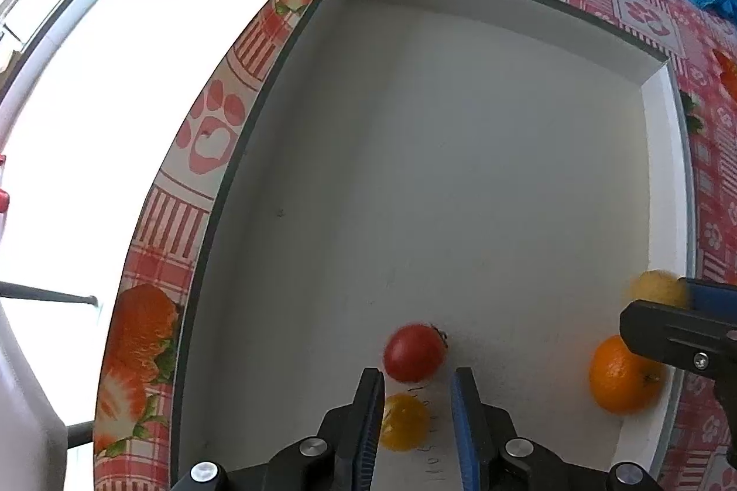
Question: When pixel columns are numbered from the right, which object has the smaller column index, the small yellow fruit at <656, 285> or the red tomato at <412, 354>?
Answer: The small yellow fruit

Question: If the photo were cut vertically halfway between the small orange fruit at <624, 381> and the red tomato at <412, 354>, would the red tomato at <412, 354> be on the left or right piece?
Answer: Left

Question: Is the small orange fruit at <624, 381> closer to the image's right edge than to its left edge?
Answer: Yes

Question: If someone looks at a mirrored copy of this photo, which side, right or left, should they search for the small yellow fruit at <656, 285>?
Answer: Left

